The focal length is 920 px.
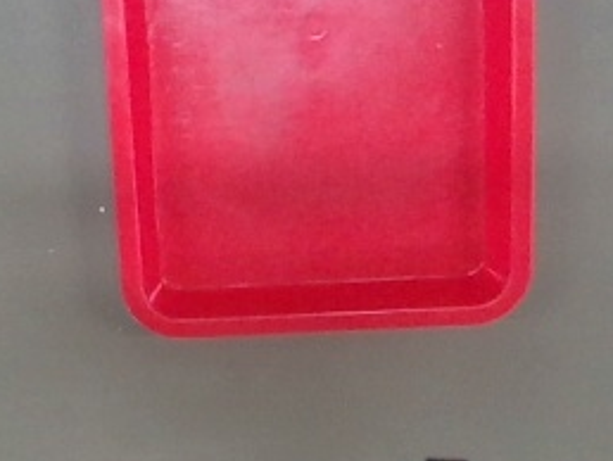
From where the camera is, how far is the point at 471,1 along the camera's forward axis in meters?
0.590

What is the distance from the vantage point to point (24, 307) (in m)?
0.622

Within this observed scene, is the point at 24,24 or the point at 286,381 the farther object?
the point at 286,381

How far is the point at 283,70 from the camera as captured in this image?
59.2 centimetres

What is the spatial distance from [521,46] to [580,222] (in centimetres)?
13.2

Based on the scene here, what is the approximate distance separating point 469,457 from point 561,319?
11.7 cm

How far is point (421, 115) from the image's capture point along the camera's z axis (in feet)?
1.992

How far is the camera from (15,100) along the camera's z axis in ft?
1.923

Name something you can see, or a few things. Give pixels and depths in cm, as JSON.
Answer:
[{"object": "plain red tray", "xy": [312, 91], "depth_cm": 59.7}]

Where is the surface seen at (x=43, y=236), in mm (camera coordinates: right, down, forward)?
(-177, 4, 611)

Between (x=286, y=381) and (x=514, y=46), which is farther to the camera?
(x=286, y=381)

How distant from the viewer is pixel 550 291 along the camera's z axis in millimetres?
646

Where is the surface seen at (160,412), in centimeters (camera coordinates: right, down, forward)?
(-10.3, 12.6, 64.9)

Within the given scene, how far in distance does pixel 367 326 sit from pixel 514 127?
0.520ft

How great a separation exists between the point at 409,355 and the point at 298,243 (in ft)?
0.366

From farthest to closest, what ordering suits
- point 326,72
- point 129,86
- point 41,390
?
point 41,390 > point 326,72 > point 129,86

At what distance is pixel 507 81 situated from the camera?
0.588 metres

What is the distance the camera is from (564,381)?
0.664 m
